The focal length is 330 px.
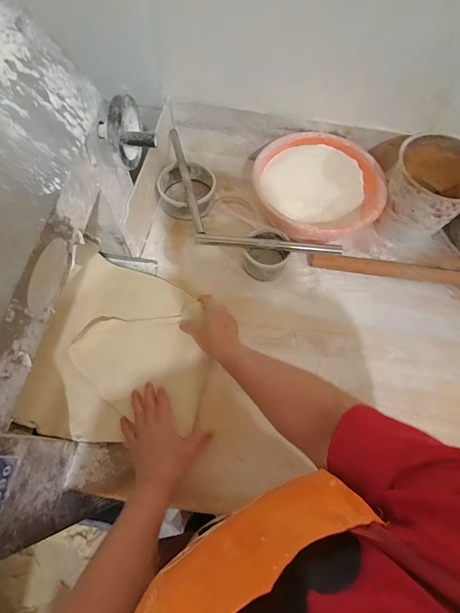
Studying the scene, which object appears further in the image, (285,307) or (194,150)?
(194,150)

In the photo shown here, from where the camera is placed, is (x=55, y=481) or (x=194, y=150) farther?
(x=194, y=150)

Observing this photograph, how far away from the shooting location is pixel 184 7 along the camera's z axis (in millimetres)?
640

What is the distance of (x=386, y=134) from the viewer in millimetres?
701

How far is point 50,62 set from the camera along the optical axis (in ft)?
1.33

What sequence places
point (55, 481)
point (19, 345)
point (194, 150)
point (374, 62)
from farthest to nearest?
point (194, 150) > point (374, 62) > point (55, 481) > point (19, 345)

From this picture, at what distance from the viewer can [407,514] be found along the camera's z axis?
0.24 m

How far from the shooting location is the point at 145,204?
70.6 cm

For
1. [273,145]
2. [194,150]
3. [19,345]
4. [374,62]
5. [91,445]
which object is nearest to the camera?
[19,345]

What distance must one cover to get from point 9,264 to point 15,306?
0.149 feet

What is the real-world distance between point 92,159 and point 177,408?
16.68 inches

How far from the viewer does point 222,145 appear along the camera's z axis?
0.81 meters

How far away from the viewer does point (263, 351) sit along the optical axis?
646mm

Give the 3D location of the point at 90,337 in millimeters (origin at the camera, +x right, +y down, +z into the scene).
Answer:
(-254, 57, 605)

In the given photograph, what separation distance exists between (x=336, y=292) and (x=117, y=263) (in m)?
0.47

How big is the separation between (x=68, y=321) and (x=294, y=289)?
45.4 cm

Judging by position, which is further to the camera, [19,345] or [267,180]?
[267,180]

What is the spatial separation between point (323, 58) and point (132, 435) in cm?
77.7

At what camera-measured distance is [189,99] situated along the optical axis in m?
0.75

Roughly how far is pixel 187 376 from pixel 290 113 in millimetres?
627

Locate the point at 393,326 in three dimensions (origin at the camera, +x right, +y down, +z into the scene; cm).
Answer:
(33.0, 4.1, 67.0)

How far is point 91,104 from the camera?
457 mm

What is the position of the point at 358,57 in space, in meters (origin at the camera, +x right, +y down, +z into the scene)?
(0.238, -0.464, 0.617)
